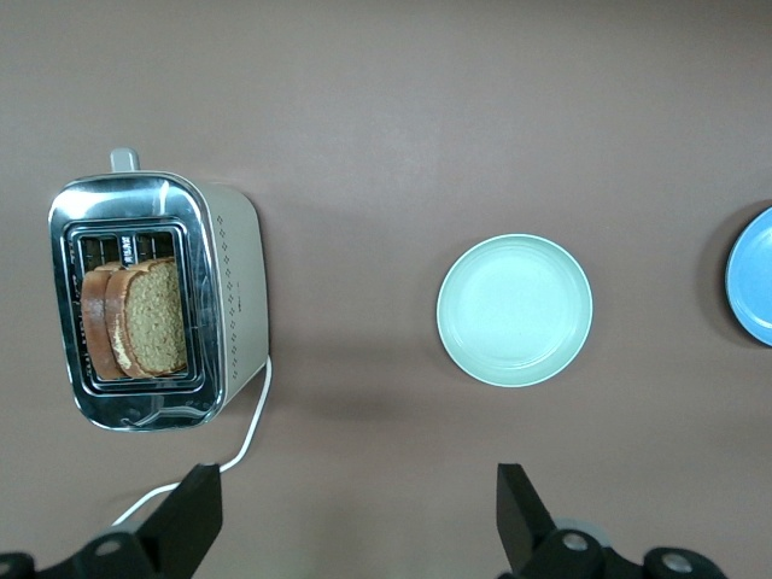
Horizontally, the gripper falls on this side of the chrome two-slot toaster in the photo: right
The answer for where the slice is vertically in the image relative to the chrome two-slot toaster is down.
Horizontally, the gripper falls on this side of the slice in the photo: right
